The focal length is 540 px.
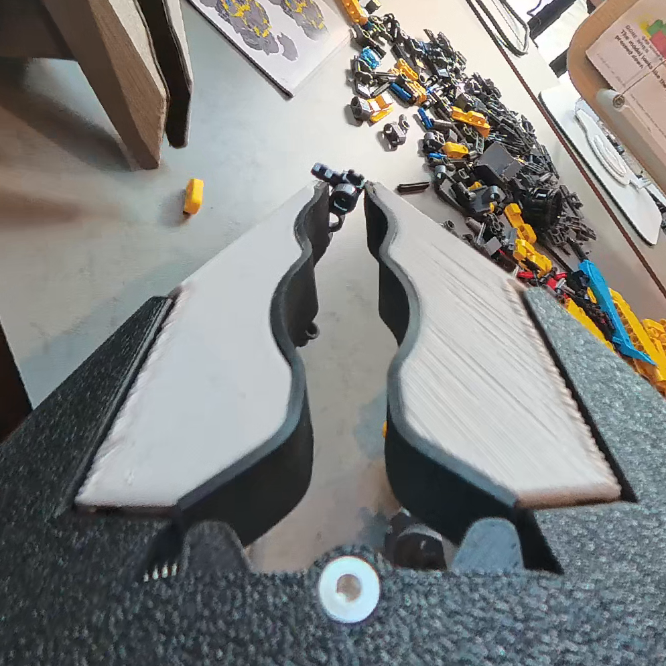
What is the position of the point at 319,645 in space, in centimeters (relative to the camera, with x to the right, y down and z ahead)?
(-0.1, 2.7, 5.4)

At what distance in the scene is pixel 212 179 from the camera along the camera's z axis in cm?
21.9

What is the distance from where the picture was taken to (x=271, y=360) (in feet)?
0.277

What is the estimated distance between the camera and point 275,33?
0.293m

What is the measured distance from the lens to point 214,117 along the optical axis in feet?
0.768

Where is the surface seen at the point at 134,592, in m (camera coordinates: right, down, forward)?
(-0.019, 0.023, 0.057)

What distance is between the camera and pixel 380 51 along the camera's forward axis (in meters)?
0.359

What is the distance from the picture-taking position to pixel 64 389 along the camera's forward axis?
0.081 meters

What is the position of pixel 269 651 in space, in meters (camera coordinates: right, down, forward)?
(-0.005, 0.027, 0.053)

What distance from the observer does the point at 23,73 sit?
0.597 ft

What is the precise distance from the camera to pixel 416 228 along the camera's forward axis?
0.112 metres

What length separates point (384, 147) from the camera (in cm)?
31.8
